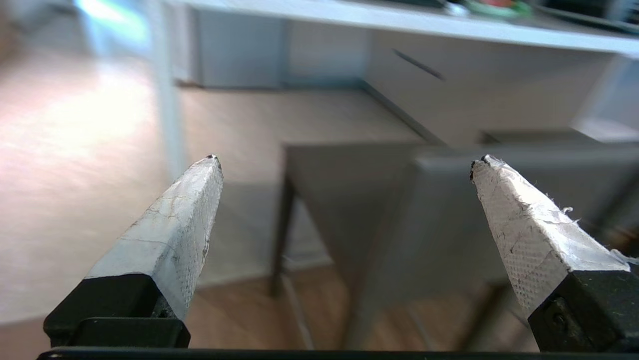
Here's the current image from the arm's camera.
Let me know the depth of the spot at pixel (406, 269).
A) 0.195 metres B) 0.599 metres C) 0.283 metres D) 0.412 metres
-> D)
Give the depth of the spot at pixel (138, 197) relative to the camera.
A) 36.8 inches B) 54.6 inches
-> B)
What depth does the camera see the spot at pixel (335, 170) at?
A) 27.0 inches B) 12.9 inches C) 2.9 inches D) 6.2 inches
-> A)
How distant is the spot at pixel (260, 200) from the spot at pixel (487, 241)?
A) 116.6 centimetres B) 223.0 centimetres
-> A)
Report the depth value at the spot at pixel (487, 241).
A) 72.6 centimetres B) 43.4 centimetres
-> B)
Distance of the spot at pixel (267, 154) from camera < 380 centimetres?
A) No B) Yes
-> B)
